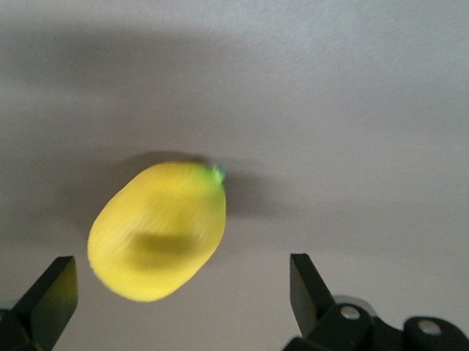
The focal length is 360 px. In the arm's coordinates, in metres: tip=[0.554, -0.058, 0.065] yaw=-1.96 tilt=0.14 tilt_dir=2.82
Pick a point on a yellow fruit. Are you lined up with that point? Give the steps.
Yellow fruit: pixel (159, 230)
Spot straight below the gripper: (184, 250)
Error right in the picture ≈ -0.011 m
Error up in the picture ≈ 0.011 m
Picture right, in the arm's axes = (cos(yaw), sin(yaw)) = (cos(-1.96), sin(-1.96)) = (-0.379, -0.925)
Picture up, in the arm's axes = (-sin(yaw), cos(yaw)) = (0.925, -0.379)
Move = error right * picture right + error up * picture up = -0.011 * (-0.379, -0.925) + 0.011 * (0.925, -0.379) = (0.014, 0.006) m
Target = tip + move = (0.554, -0.058) + (0.014, 0.006) = (0.568, -0.052) m
Distance to move = sqrt(0.014^2 + 0.006^2) = 0.015 m
Lined up (within 0.02 m)? 0.015 < 0.02, so yes
